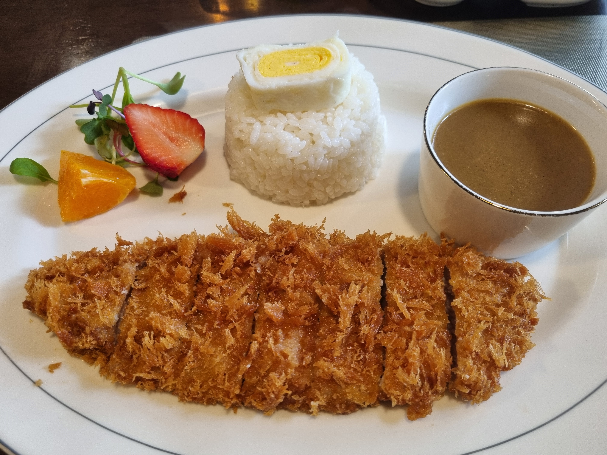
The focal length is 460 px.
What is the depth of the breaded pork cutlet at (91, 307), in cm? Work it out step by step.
Opposite edges: (117, 234), (74, 355)
True size: about 5.5 cm
Apparent size = sqrt((117 - 74)^2 + (355 - 234)^2) = 128 px
Distance from the camera = focal length * true size / apparent size = 460 * 5.5 / 128 = 19.8 cm
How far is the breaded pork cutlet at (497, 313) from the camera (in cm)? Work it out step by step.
Opposite edges: (469, 244), (472, 403)
True size: about 6.4 cm
Apparent size = sqrt((472 - 469)^2 + (403 - 244)^2) = 159 px
Distance from the camera = focal length * true size / apparent size = 460 * 6.4 / 159 = 18.5 cm
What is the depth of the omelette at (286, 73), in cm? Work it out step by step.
Opposite edges: (245, 80), (351, 66)
True size: about 5.0 cm
Apparent size = sqrt((351 - 245)^2 + (80 - 66)^2) = 107 px
Distance from the camera = focal length * true size / apparent size = 460 * 5.0 / 107 = 21.5 cm
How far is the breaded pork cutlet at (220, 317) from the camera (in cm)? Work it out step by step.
Opposite edges: (238, 234), (205, 404)
True size: about 7.2 cm
Apparent size = sqrt((238 - 205)^2 + (404 - 234)^2) = 173 px
Distance from the camera = focal length * true size / apparent size = 460 * 7.2 / 173 = 19.1 cm
